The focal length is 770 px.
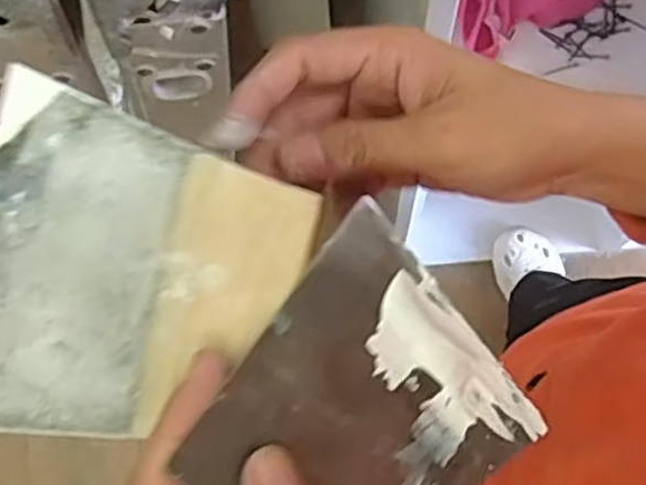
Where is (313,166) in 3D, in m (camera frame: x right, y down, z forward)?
(-0.003, -0.027, 0.278)

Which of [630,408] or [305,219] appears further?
[630,408]

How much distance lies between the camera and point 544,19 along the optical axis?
101.1 centimetres

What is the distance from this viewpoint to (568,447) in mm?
377

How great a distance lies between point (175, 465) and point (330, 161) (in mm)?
116

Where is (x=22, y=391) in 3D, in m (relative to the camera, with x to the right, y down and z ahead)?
(-0.092, 0.046, 0.240)

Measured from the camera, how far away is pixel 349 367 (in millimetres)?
241

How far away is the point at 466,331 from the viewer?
10.02 inches

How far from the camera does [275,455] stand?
9.15 inches

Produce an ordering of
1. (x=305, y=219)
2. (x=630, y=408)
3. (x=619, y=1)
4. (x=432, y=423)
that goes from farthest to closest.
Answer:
(x=619, y=1) → (x=630, y=408) → (x=432, y=423) → (x=305, y=219)

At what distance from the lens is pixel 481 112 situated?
10.65 inches

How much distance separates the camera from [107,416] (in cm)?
23.8

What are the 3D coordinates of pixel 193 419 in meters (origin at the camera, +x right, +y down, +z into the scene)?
(-0.037, 0.051, 0.224)

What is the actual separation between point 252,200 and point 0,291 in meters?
0.082

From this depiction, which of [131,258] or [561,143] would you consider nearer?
[131,258]

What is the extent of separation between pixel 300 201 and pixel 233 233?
22mm

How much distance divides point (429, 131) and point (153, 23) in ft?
0.624

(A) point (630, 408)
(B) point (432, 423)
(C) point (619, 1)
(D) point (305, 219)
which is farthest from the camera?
(C) point (619, 1)

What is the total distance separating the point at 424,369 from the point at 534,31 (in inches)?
33.90

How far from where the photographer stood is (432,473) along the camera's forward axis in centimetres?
25.9

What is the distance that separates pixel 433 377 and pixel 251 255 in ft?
0.244

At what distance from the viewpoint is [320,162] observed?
0.277m

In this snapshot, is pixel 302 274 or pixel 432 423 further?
pixel 432 423
